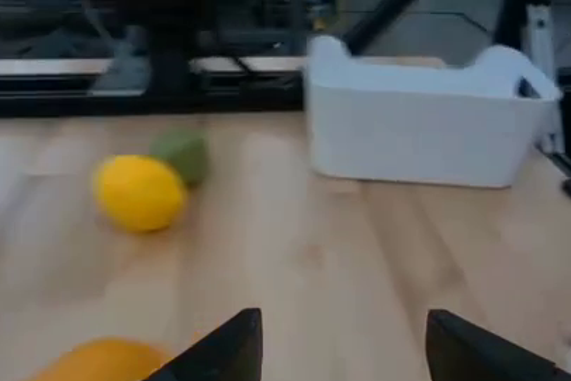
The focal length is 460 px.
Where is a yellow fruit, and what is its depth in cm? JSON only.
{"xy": [139, 187], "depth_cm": 30.0}
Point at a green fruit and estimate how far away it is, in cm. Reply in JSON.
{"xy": [180, 146], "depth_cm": 35.4}
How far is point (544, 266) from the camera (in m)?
0.314
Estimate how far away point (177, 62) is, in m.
0.458
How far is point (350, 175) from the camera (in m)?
0.387
